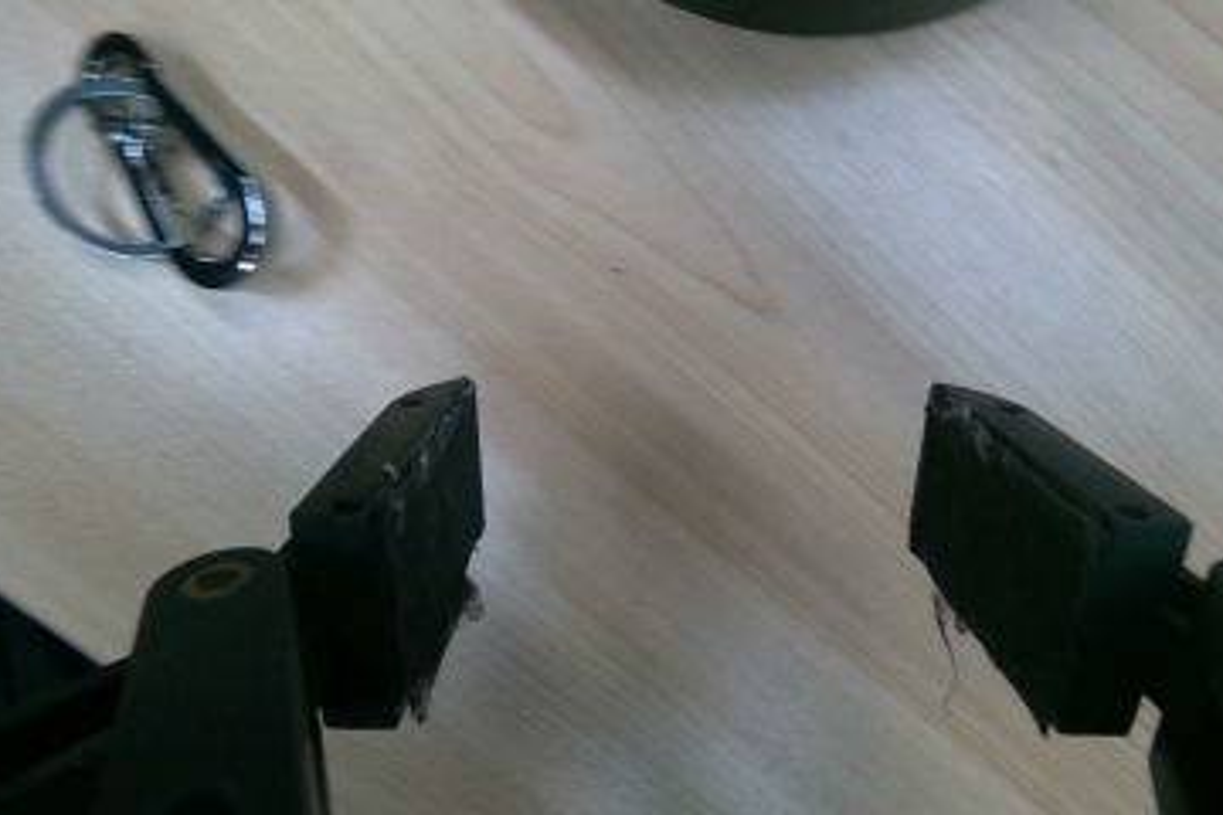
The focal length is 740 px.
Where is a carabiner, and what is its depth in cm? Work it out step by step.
Pixel: (120, 69)
Edges: (59, 94), (239, 274)
Size in pixels = sqrt((239 - 59)^2 + (274 - 94)^2) = 255 px
Real size: about 4.4 cm
Distance from the camera = focal length * real size / size in pixels = 740 * 4.4 / 255 = 12.8 cm
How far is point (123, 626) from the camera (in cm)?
14.2
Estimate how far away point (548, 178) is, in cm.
13.6
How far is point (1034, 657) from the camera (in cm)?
7.4
